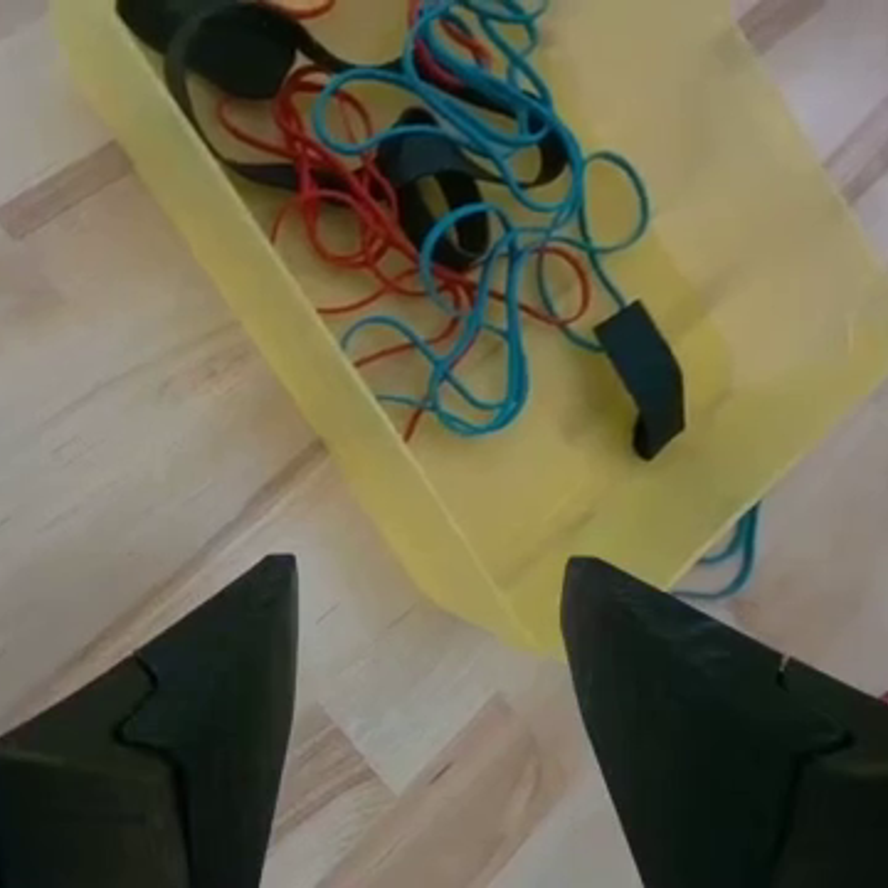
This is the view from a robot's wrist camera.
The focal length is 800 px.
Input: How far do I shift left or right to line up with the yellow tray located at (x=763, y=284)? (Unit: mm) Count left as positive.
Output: -148
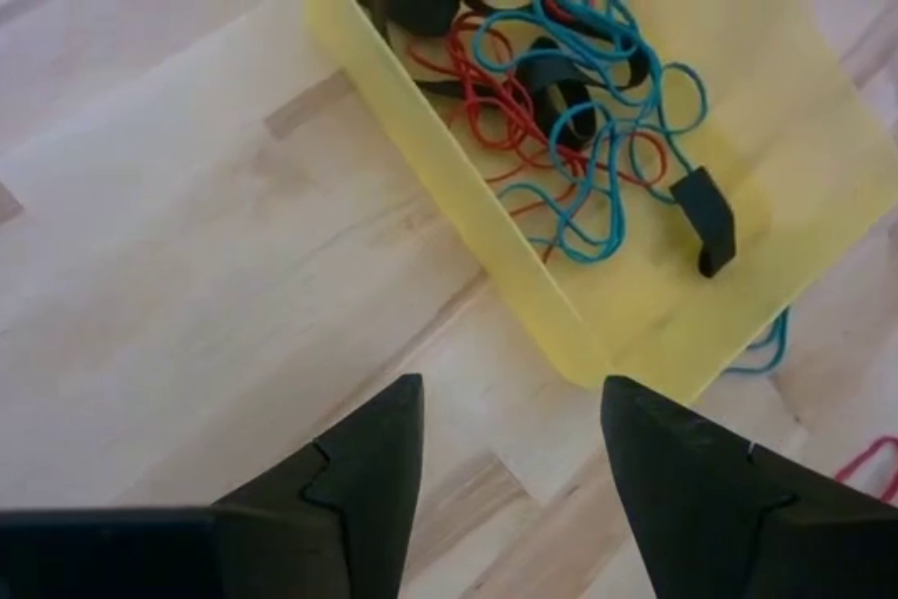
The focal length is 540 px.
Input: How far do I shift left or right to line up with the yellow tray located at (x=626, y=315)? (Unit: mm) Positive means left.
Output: -71
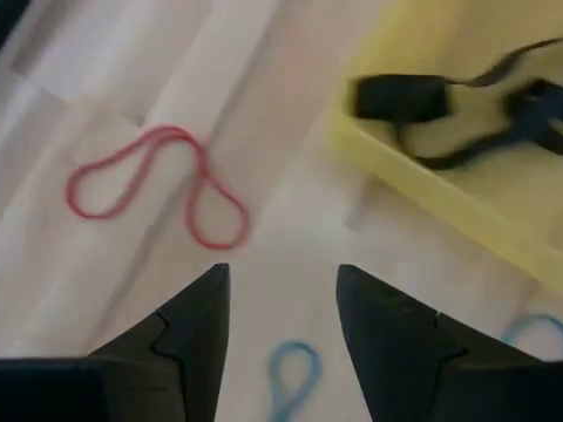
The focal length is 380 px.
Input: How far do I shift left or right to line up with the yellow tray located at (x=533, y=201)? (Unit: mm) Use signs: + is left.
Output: -158
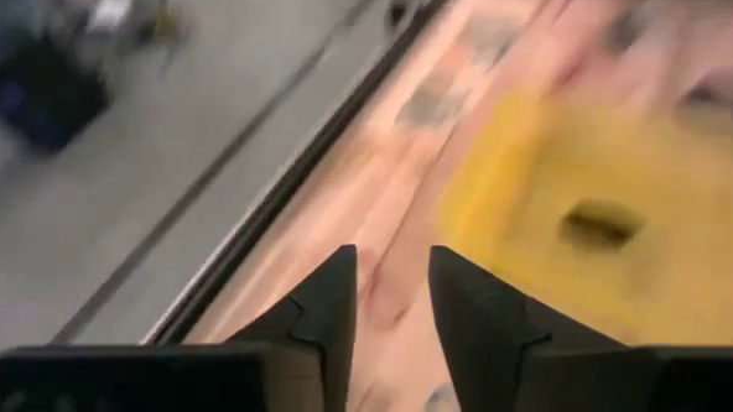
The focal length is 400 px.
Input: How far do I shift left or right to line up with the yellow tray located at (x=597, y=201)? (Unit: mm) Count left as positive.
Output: -191
